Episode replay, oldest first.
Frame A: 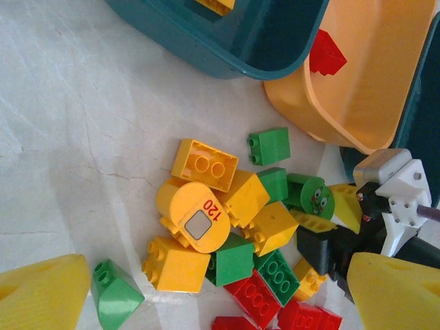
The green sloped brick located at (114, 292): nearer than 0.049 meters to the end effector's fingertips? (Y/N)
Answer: N
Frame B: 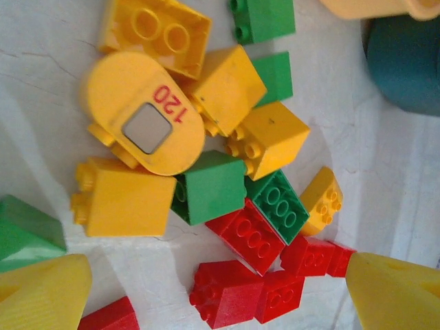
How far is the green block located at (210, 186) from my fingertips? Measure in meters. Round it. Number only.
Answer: 0.06
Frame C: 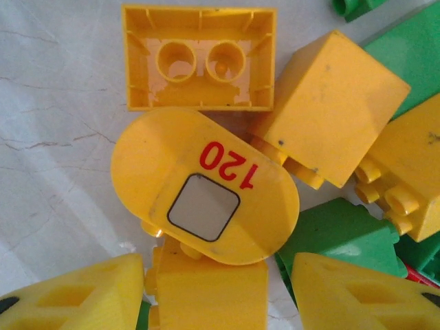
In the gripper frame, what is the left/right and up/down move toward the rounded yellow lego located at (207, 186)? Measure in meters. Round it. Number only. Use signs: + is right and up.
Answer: (+0.00, +0.03)
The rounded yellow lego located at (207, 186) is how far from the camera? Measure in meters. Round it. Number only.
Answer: 0.08
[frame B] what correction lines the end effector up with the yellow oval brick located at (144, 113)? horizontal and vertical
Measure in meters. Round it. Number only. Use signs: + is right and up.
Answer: (-0.03, +0.04)
